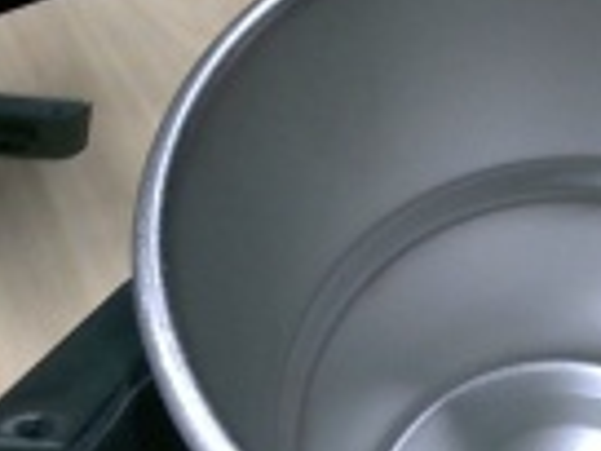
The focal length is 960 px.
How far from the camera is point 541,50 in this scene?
94mm

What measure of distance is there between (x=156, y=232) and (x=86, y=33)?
0.464 metres

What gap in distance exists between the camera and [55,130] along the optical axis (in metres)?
0.357

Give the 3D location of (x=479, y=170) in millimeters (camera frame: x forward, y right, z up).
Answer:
(102, 19, 6)

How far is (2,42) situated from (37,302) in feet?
0.588

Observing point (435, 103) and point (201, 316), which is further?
point (435, 103)

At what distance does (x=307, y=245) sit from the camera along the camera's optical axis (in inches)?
3.64

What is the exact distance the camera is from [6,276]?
406 mm

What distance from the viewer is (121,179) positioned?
0.432 meters

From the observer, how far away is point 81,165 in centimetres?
44.3

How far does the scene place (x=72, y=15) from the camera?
525 mm

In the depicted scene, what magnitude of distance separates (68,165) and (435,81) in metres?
0.367

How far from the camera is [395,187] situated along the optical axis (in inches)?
3.90

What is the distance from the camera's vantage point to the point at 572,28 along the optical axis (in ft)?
0.302

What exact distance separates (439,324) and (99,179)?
1.109ft

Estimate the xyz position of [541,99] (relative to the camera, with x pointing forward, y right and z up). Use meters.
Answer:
(0.097, 0.025, 0.013)

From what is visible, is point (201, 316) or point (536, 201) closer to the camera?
point (201, 316)

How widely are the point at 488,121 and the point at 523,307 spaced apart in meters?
0.027

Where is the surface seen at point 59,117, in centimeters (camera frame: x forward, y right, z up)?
(35.4, -7.9, 3.7)

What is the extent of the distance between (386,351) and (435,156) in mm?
24
